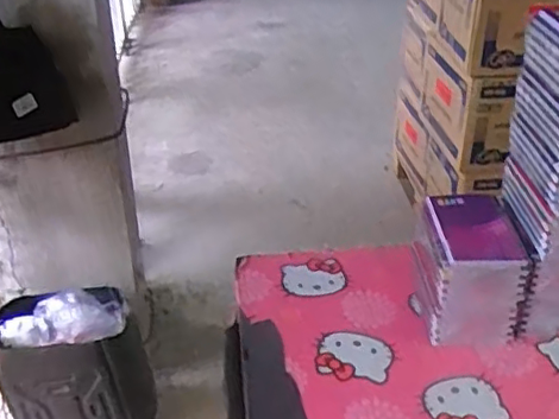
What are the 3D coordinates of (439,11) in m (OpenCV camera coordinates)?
(0.559, -0.694, 2.395)

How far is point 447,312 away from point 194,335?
144.0cm

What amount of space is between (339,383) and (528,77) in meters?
0.381

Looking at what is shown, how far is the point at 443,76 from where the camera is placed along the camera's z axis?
2.462 metres

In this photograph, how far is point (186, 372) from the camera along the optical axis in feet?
6.502

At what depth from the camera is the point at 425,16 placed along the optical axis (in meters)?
2.498

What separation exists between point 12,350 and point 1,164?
40.9cm

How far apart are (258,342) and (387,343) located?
0.142 m

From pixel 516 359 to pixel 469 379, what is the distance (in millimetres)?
78

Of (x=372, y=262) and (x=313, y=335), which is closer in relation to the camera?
(x=313, y=335)

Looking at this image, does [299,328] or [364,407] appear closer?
[364,407]

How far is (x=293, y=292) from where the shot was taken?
862mm

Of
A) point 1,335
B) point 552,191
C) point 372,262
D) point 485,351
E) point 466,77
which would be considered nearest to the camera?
point 552,191

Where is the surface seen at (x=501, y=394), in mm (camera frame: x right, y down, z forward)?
(226, 189, 710)

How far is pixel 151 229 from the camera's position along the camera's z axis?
9.071ft

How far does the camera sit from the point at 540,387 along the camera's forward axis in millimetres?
725

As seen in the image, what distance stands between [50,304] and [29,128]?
1.418 feet

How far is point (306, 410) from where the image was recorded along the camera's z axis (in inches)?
27.73

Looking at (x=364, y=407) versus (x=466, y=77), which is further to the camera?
(x=466, y=77)

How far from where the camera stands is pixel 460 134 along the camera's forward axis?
83.41 inches

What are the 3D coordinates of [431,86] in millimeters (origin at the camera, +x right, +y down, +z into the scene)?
(556, -453, 2524)

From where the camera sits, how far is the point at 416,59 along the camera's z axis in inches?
102.82

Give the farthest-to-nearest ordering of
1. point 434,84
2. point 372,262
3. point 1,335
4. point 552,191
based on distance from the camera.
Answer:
point 434,84 > point 1,335 > point 372,262 > point 552,191
